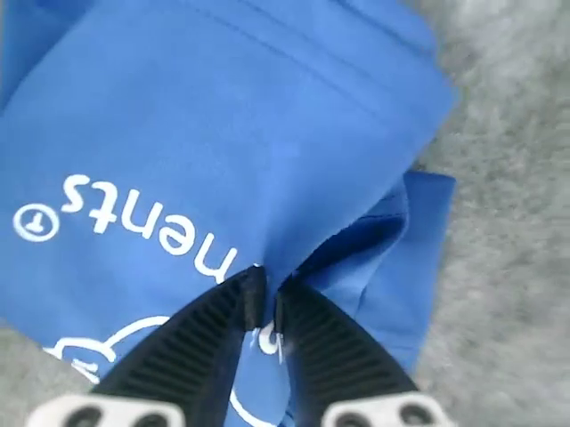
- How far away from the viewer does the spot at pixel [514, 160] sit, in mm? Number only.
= 142
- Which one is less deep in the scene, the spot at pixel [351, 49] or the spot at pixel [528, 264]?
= spot at pixel [351, 49]
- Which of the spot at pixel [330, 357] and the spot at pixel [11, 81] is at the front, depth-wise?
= spot at pixel [330, 357]
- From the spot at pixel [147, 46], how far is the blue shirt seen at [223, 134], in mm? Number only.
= 34
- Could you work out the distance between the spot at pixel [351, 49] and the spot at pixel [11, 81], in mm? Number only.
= 108
